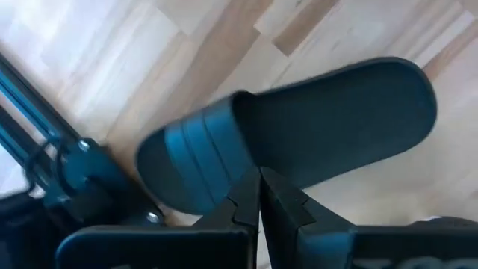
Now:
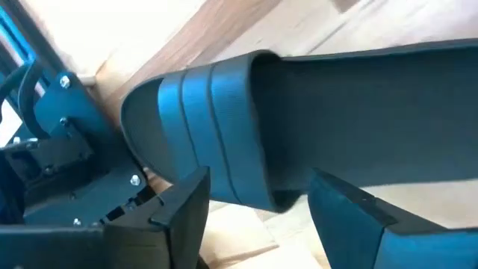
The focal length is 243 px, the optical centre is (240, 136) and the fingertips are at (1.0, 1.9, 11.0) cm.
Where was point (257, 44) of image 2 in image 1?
[233, 88]
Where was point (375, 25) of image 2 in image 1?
[313, 59]
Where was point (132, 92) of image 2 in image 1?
[142, 144]
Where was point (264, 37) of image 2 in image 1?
[237, 83]
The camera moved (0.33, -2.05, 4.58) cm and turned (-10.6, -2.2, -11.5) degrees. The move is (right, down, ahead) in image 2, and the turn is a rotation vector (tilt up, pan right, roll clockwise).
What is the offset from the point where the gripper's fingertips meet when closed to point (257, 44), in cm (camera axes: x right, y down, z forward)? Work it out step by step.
Match in image 1: (233, 88)
Lens distortion: small
With the camera's turn undone = (233, 88) rotated by (10.6, 2.2, 11.5) degrees = (257, 40)
Parallax in y = 40 - 44 = -4 px, too small to triangulate
Depth by eye ≈ 17.4 cm
Right of the camera = (x - centre x) × depth / focal length = (257 - 240) × 17.4 / 243 = 1.2 cm
Down from the camera = (y - centre y) × depth / focal length = (44 - 136) × 17.4 / 243 = -6.6 cm
Offset = (right, down, depth) - fingertips = (1.2, -6.6, 17.4) - (1.0, 1.9, 11.0) = (0.2, -8.5, 6.4) cm
Between the fingers? no
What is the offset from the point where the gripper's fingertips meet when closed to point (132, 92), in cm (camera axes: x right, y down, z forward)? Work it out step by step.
Match in image 1: (142, 144)
Lens distortion: small
With the camera's turn undone = (142, 144) rotated by (10.6, 2.2, 11.5) degrees = (156, 80)
Parallax in x = 156 - 132 = 24 px
Pixels from centre = 156 - 240 = -84 px
Depth = (focal length × move right - pixels from centre × move ahead) / parallax = (243 × 0.33 - (-84) × 4.58) / 24 = (80.19 - (-384.72)) / 24 = 464.91 / 24 = 19.4 cm
Right of the camera = (x - centre x) × depth / focal length = (132 - 240) × 19.4 / 243 = -8.6 cm
Down from the camera = (y - centre y) × depth / focal length = (92 - 136) × 19.4 / 243 = -3.5 cm
Offset = (right, down, depth) - fingertips = (-8.6, -3.5, 19.4) - (1.0, 1.9, 11.0) = (-9.6, -5.4, 8.4) cm
Between the fingers? no
